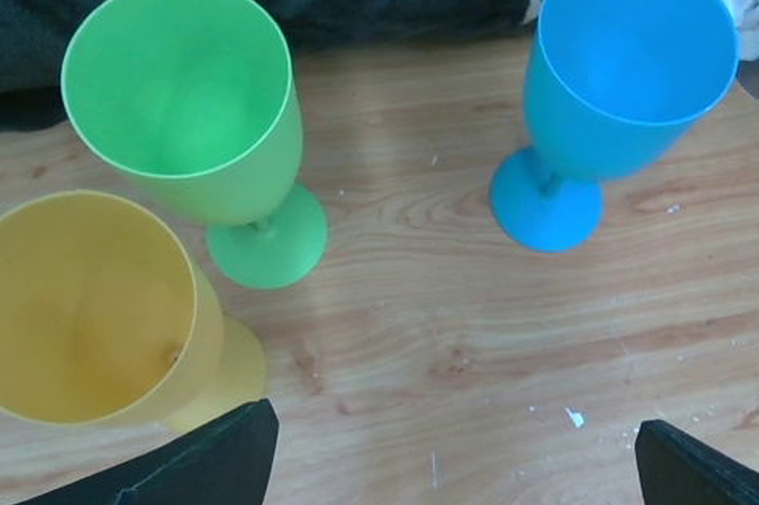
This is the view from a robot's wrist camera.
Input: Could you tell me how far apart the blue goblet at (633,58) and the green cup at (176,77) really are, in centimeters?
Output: Straight line: 21.9 centimeters.
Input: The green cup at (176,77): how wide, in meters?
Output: 0.078 meters or so.
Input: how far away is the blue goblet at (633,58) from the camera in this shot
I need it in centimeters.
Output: Roughly 31.0 centimeters from the viewpoint.
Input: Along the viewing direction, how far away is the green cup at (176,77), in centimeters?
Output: It's roughly 28.3 centimeters from the lens.
